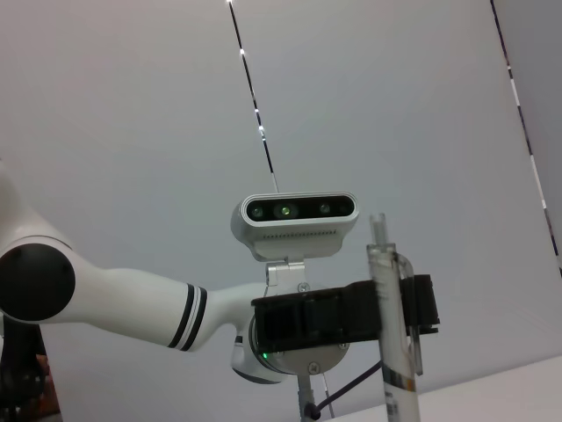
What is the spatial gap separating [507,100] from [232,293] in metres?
0.58

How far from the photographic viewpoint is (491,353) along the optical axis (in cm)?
83.4

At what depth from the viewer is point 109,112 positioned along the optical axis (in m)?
0.81

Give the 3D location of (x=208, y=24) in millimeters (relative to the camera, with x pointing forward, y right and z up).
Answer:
(824, -120, 289)

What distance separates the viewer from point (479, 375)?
0.83 m

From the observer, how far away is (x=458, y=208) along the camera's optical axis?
0.84 m

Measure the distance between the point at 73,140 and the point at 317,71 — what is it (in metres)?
0.39

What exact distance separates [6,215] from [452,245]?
62.1 centimetres

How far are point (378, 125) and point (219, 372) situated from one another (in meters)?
0.45

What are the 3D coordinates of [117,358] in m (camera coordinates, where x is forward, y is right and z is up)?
(0.798, -0.252, -0.218)

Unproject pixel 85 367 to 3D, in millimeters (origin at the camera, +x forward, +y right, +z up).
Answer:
(796, -298, -229)

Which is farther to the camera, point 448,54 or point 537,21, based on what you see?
point 448,54

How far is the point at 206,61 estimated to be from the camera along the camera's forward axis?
0.82 m

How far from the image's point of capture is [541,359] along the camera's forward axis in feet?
2.74

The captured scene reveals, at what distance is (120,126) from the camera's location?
81.0cm

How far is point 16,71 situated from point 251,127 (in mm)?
359

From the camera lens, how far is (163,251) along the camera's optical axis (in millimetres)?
808

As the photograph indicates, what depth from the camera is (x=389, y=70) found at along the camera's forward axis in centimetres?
83.6

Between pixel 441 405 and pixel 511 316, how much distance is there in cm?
19.1
